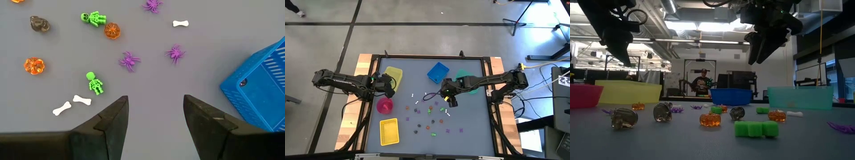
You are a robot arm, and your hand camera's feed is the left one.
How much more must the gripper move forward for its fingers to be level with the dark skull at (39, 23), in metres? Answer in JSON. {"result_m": 0.113}
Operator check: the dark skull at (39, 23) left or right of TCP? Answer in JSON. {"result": "left"}
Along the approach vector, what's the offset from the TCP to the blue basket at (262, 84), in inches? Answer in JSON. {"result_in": 5.4}
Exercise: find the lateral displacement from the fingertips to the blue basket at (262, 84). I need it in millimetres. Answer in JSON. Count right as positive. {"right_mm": 201}
